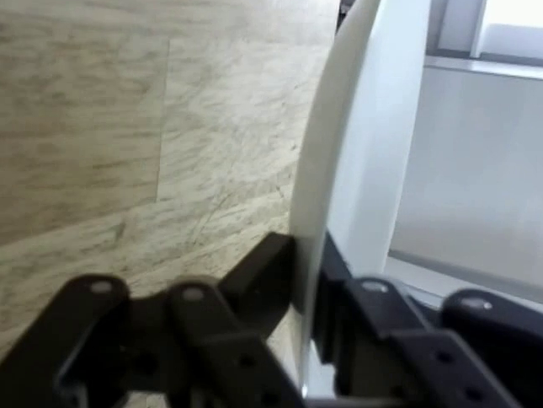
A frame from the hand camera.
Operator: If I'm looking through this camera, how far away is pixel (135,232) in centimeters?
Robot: 23.7 centimetres
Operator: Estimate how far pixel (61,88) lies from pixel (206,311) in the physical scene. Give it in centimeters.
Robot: 9.9 centimetres
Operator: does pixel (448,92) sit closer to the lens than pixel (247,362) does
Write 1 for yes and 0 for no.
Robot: 0
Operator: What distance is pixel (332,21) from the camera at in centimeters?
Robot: 35.2 centimetres
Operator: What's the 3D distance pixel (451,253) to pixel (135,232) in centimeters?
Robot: 103.9 centimetres
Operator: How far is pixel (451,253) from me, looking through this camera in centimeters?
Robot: 120.3 centimetres
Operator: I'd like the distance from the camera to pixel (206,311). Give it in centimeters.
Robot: 12.0 centimetres
